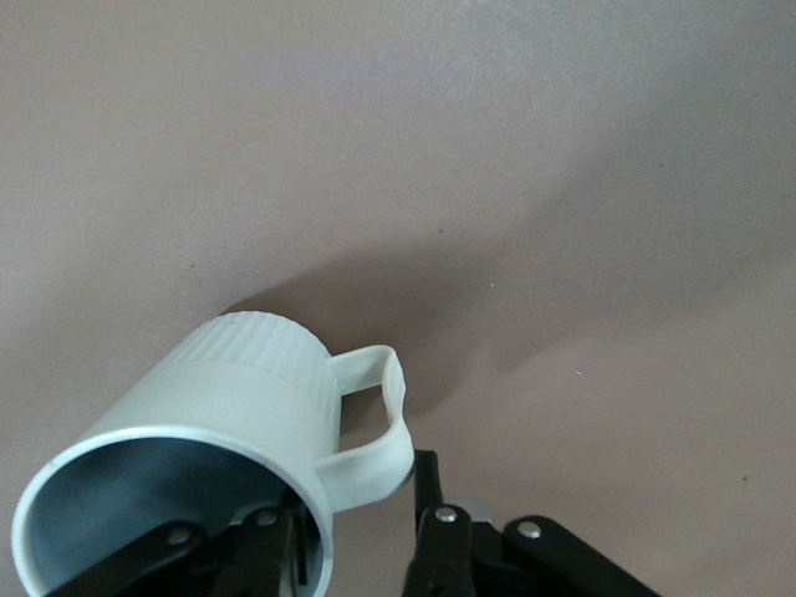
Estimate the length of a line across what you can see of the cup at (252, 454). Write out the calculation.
Real size ≈ 9.1 cm
Endpoints: (59, 454), (412, 454)
Size in the image = 412 - 59 = 353 px
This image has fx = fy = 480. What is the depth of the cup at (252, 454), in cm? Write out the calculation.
Distance = focal length * real size / size in the image = 480 * 9.1 / 353 = 12.4 cm
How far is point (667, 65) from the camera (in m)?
0.185
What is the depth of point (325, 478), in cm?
13.1
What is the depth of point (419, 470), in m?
0.143
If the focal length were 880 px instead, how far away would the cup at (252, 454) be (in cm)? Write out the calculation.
Distance = focal length * real size / size in the image = 880 * 9.1 / 353 = 22.7 cm
